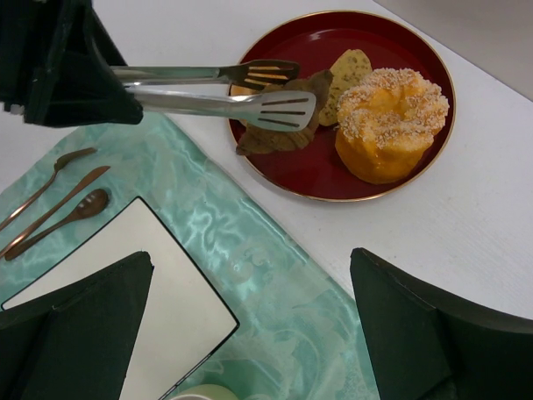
Q: Checking alignment with the placemat seen at (294,363): does the arm go left or right?
A: Right
Q: Hey, is the cutlery seen at (94,203) within 30 cm of your fingertips right now?
A: No
Q: Q: lateral offset of the pale oval bread seen at (352,66) from the end effector's fingertips.
A: 12.6 cm to the right
Q: If we only count the gripper's forward direction, how far is the pale oval bread seen at (352,66) from the fingertips?
A: Approx. 35.8 cm
